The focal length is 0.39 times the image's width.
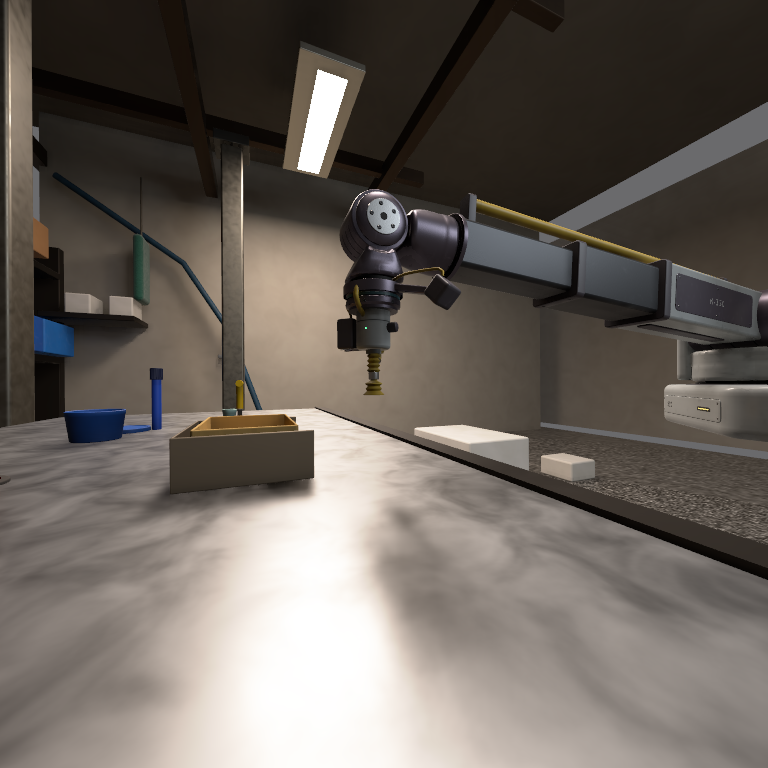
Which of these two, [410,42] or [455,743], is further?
[410,42]

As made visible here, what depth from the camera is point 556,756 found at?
0.304 ft

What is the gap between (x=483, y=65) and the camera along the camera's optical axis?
10.234ft

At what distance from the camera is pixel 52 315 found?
10.700 ft

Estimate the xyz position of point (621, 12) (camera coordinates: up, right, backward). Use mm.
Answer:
(3059, 1955, -2680)

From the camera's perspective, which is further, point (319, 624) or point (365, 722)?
point (319, 624)

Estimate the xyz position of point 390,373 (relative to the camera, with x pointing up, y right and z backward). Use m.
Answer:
(0.167, 0.103, -5.182)

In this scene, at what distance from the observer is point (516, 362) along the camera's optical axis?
615.1 centimetres

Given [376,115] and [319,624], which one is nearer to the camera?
[319,624]

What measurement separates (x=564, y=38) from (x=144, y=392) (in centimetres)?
561.4

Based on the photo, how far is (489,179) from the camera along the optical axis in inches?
191.60

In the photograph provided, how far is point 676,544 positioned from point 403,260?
36.3 centimetres

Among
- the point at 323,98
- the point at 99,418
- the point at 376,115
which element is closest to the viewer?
the point at 99,418

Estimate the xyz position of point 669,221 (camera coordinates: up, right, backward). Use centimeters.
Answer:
(256.7, 451.1, -514.3)

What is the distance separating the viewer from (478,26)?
2.236m

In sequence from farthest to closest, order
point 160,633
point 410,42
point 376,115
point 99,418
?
point 376,115, point 410,42, point 99,418, point 160,633

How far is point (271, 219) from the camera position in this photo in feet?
14.812

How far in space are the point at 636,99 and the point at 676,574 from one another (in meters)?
5.259

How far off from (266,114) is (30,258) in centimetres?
312.8

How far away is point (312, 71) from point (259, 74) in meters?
1.169

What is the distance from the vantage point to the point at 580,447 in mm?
4536

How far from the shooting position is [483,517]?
258 millimetres

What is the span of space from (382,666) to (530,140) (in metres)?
5.398
